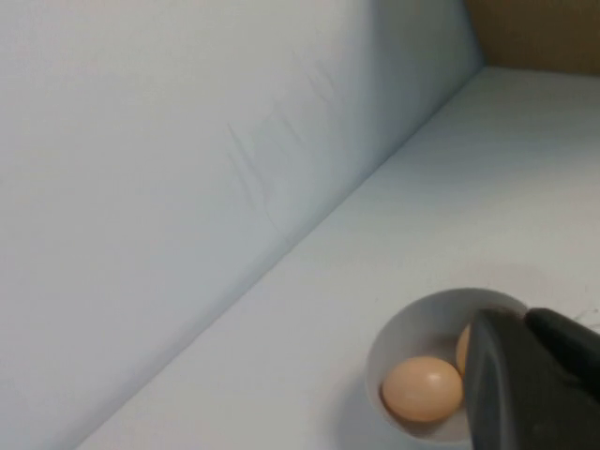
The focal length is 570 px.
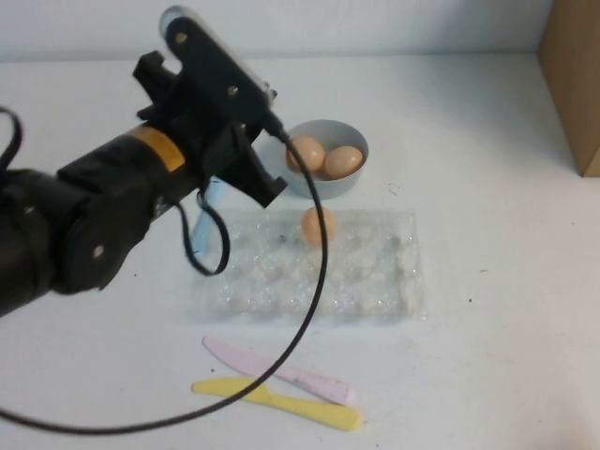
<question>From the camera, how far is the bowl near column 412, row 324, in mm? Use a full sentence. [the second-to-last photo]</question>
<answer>The depth of the bowl near column 412, row 324 is 436 mm.</answer>
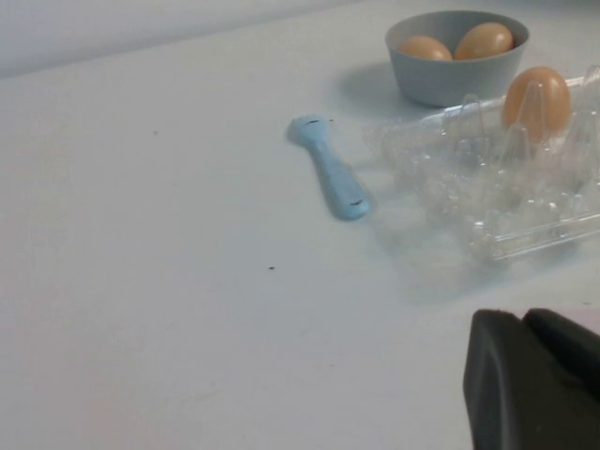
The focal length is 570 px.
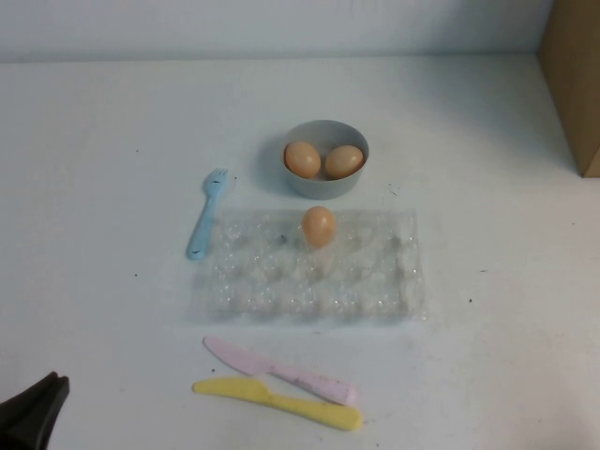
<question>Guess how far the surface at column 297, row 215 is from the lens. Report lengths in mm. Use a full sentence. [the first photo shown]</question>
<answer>The surface at column 297, row 215 lies at roughly 666 mm from the camera.</answer>
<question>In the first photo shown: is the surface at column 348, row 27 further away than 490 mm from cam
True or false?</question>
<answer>True</answer>
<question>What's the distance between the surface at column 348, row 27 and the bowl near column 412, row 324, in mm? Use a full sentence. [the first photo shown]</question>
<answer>The distance of the surface at column 348, row 27 from the bowl near column 412, row 324 is about 352 mm.</answer>
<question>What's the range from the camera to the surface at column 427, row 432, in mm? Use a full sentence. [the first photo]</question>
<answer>The camera sees the surface at column 427, row 432 at a depth of 386 mm.</answer>
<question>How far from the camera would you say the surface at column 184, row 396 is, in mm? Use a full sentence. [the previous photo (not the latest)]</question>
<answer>The image puts the surface at column 184, row 396 at a depth of 296 mm.</answer>
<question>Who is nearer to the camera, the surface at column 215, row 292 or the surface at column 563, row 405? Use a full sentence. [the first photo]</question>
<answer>Depth-wise, of the surface at column 215, row 292 and the surface at column 563, row 405, the nearer is the surface at column 563, row 405.</answer>
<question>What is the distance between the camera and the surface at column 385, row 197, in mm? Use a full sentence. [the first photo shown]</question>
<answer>Seen from the camera, the surface at column 385, row 197 lies at a depth of 668 mm.</answer>
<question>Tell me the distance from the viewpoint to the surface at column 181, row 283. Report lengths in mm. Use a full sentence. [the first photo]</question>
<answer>The z-distance from the camera to the surface at column 181, row 283 is 605 mm.</answer>
